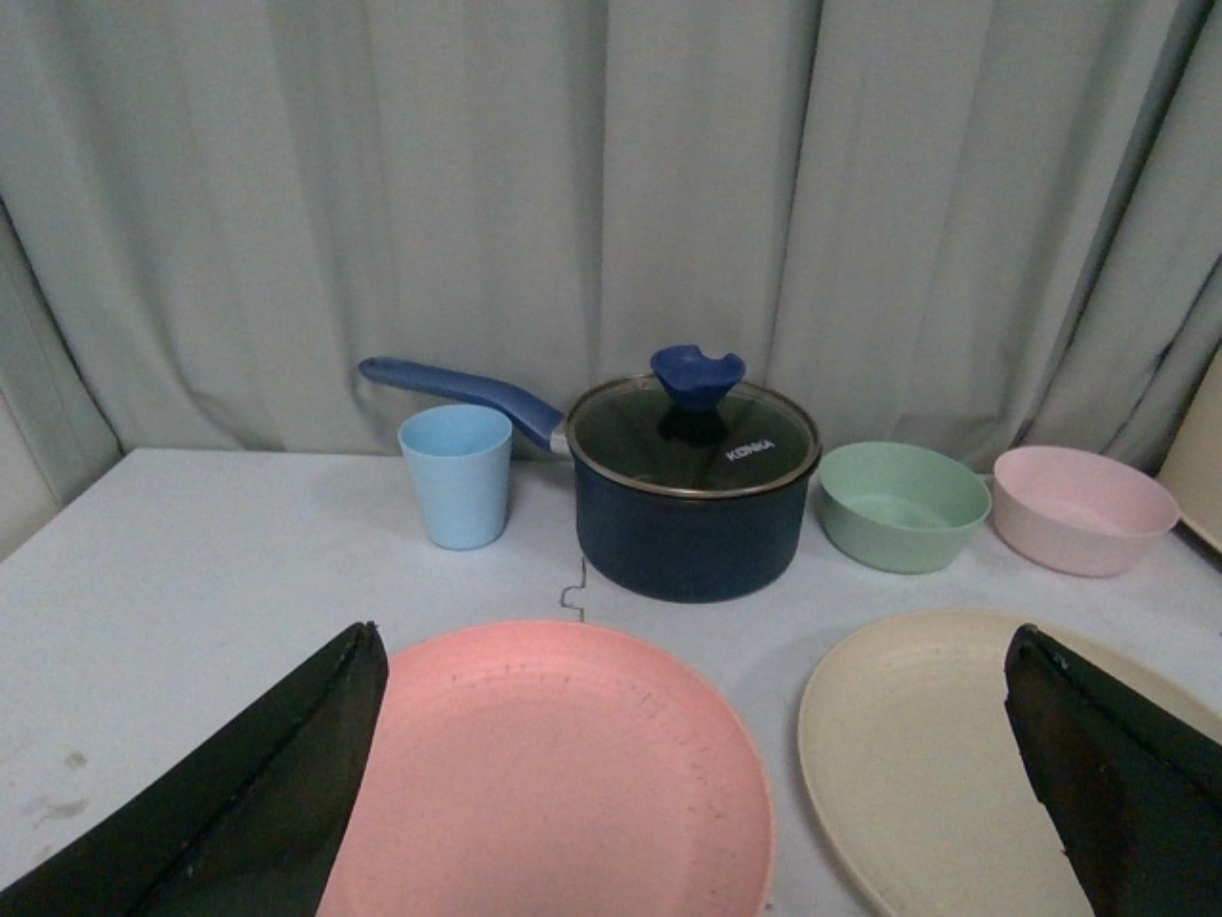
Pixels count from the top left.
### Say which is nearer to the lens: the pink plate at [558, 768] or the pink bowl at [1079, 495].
The pink plate is closer.

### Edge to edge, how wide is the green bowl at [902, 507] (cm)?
Looks like 11.6 cm.

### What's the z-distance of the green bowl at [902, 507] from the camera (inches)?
23.7 in.

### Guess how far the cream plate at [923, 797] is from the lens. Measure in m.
About 0.374 m.

